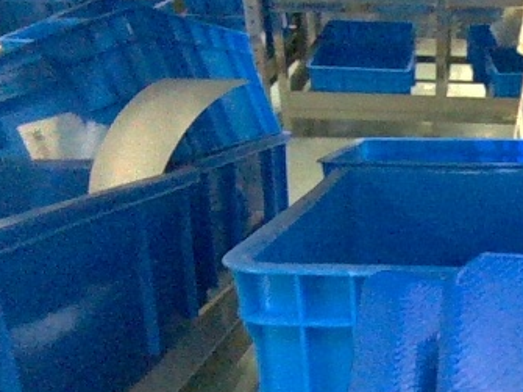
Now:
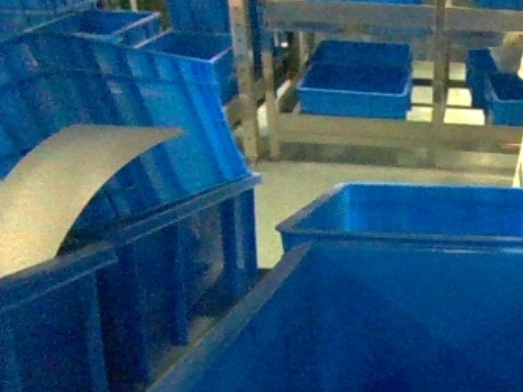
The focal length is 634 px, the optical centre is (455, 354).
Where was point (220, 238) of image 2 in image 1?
[261, 182]
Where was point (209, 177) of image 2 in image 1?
[253, 130]
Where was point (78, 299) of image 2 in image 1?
[178, 207]
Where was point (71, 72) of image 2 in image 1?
[156, 38]
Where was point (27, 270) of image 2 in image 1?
[148, 179]
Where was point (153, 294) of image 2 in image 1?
[218, 219]
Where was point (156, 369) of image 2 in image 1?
[222, 280]
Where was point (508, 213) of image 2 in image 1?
[504, 158]
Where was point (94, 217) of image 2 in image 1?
[179, 151]
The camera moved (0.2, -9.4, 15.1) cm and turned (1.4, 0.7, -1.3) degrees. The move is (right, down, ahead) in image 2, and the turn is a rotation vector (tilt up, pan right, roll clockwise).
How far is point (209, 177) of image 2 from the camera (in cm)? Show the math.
Same point in image 1: (253, 130)
Lens distortion: small
Without the rotation = (253, 130) rotated by (-1.4, -0.7, 1.3) degrees = (251, 142)
Parallax in x = 251 - 209 = 42 px
Pixels from centre = 251 - 455 = -204 px
Depth = (focal length × move right - pixels from centre × move ahead) / parallax = (634 × 0.2 - (-204) × 15.1) / 42 = (126.8 - (-3080.4)) / 42 = 3207.2 / 42 = 76.4 cm
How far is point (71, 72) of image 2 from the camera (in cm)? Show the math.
Same point in image 1: (156, 38)
Lens distortion: small
Without the rotation = (156, 38) rotated by (-1.4, -0.7, 1.3) degrees = (157, 49)
Parallax in x = 157 - 71 = 86 px
Pixels from centre = 157 - 455 = -298 px
Depth = (focal length × move right - pixels from centre × move ahead) / parallax = (634 × 0.2 - (-298) × 15.1) / 86 = (126.8 - (-4499.8)) / 86 = 4626.6 / 86 = 53.8 cm
